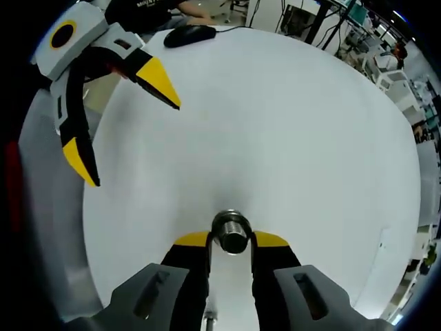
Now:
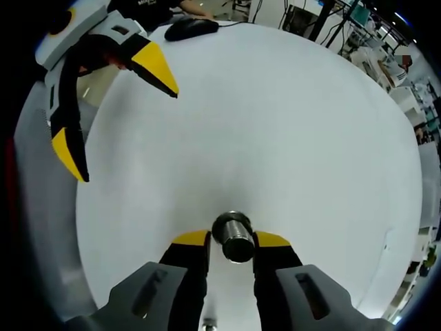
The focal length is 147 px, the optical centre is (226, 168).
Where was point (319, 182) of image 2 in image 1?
[313, 183]
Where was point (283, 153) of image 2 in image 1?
[278, 156]
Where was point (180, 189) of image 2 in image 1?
[182, 191]
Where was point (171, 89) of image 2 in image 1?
[173, 103]
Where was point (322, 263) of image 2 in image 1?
[318, 261]
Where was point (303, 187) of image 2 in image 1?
[298, 189]
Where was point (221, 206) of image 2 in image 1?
[220, 206]
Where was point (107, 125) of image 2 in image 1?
[111, 130]
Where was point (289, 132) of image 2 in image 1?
[285, 136]
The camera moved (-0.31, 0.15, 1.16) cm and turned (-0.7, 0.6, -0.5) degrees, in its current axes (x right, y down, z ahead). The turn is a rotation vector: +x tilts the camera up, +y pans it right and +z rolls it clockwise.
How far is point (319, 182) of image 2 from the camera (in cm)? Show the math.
Match in image 1: (313, 183)
Lens distortion: too large to triangulate
Estimated depth ≈ 14.9 cm
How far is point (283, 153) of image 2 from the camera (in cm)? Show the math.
Match in image 1: (278, 156)
Lens distortion: small
With the camera's turn undone = (278, 156) rotated by (0.7, -0.6, 0.5) degrees = (276, 155)
Shift in x = 276 - 283 = -7 px, too small to triangulate
Estimated depth ≈ 15.3 cm
